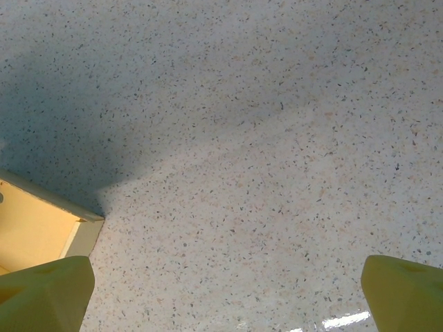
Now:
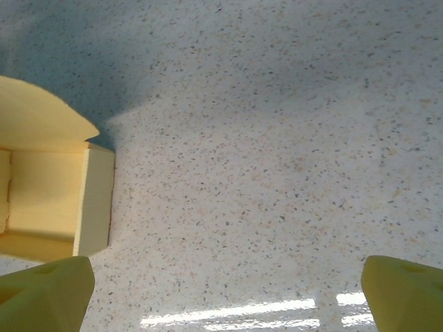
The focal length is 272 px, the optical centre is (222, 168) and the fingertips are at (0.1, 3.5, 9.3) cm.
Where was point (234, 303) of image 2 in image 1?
[202, 320]
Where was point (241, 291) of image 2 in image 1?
[207, 307]
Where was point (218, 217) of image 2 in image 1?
[176, 240]
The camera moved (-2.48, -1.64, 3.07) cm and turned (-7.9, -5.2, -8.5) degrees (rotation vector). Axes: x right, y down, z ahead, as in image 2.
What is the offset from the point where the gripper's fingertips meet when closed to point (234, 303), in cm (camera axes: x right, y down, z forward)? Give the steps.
Match in image 1: (202, 320)
Lens distortion: small
Corrected for the turn = (202, 320) rotated by (7.9, 5.2, 8.5) degrees = (209, 271)
Parallax in y = 271 − 303 = -32 px
Pixels from centre = 271 − 168 = 103 px
Depth = (focal length × move down − pixels from centre × move ahead) ÷ parallax = (272 × (-1.64) − 103 × 3.07) ÷ (-32) = (-446.08 − 316.21) ÷ (-32) = -762.29 ÷ (-32) = 23.8 cm
Right of the camera = (x − centre x) × depth ÷ focal length = (234 − 222) × 23.8 ÷ 272 = 1.1 cm
Down from the camera = (y − centre y) × depth ÷ focal length = (303 − 168) × 23.8 ÷ 272 = 11.8 cm
From the fingertips = (right, down, depth) − fingertips = (1.1, 11.8, 23.8) − (0.1, 3.5, 9.3) = (1.0, 8.3, 14.5) cm
Would the fingertips close on that exact spot? no
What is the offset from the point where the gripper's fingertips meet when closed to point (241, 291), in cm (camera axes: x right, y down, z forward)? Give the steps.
Match in image 1: (207, 307)
Lens distortion: small
Corrected for the turn = (207, 307) rotated by (7.9, 5.2, 8.5) degrees = (215, 261)
Parallax in y = 261 − 291 = -30 px
Pixels from centre = 261 − 168 = 93 px
Depth = (focal length × move down − pixels from centre × move ahead) ÷ parallax = (272 × (-1.64) − 93 × 3.07) ÷ (-30) = (-446.08 − 285.51) ÷ (-30) = -731.59 ÷ (-30) = 24.4 cm
Right of the camera = (x − centre x) × depth ÷ focal length = (241 − 222) × 24.4 ÷ 272 = 1.7 cm
Down from the camera = (y − centre y) × depth ÷ focal length = (291 − 168) × 24.4 ÷ 272 = 11.0 cm
From the fingertips = (right, down, depth) − fingertips = (1.7, 11.0, 24.4) − (0.1, 3.5, 9.3) = (1.6, 7.5, 15.1) cm
Would the fingertips close on that exact spot? no
